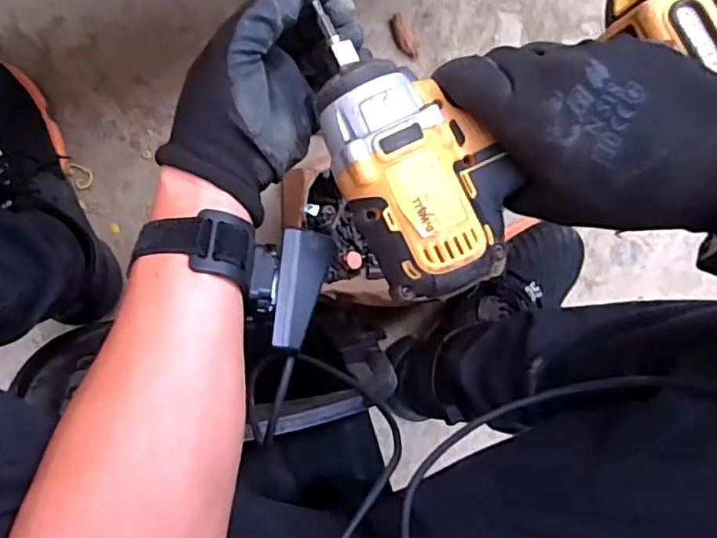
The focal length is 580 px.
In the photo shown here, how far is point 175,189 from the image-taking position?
0.30 meters

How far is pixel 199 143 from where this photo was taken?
11.94 inches

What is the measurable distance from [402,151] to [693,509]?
217 mm

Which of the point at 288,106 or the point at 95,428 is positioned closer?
the point at 95,428

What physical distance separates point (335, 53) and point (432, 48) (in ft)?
1.27

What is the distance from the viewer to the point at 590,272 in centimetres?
75.8

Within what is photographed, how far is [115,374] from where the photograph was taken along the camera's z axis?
238 millimetres

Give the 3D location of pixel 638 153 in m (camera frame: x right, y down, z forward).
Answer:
(0.113, -0.050, 0.273)

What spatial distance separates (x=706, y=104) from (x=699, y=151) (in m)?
0.02

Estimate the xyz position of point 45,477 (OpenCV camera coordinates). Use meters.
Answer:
(-0.122, 0.081, 0.209)

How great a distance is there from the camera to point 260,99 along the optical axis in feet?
1.01

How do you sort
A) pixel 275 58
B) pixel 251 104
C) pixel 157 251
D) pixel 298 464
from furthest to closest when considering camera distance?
pixel 298 464 > pixel 275 58 > pixel 251 104 > pixel 157 251

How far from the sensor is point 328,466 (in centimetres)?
45.9

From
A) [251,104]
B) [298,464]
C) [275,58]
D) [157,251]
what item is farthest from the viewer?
[298,464]

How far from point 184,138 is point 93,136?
1.036 feet

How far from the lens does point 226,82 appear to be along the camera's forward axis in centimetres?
29.4

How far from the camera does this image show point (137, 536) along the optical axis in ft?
0.69

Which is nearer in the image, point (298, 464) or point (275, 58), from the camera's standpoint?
point (275, 58)

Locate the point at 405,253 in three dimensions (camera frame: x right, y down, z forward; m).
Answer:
(0.020, -0.009, 0.298)

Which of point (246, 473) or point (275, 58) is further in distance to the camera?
point (246, 473)

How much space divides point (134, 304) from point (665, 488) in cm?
27.4

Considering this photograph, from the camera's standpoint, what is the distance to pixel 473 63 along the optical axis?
0.31 metres

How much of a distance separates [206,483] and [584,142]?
0.22 metres
